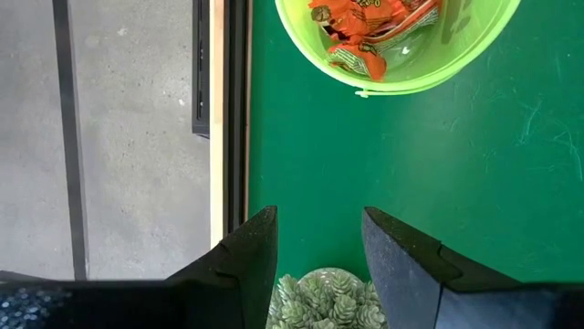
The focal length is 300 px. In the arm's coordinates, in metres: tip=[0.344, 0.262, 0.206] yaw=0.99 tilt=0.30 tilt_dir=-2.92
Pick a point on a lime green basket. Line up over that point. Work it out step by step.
Lime green basket: pixel (473, 21)
Spot straight below the gripper: (349, 159)
Gap right in the image: about 0.088 m
Gap up in the image: about 0.108 m
Image right, in the arm's axes = (cos(yaw), sin(yaw)) = (cos(0.99), sin(0.99)) = (0.549, 0.836)
Image up, in the arm's axes = (-sin(yaw), cos(yaw)) = (-0.836, 0.549)
Move = gap right * image right + gap up * image up = 0.088 * (0.549, 0.836) + 0.108 * (-0.836, 0.549) = (-0.042, 0.133) m
New position = tip + move = (0.344, 0.262) + (-0.042, 0.133) = (0.302, 0.395) m
Length of the move = sqrt((-0.042)^2 + 0.133^2) = 0.139 m
Lined up already (within 0.02 m)? 0.139 >= 0.02, so no
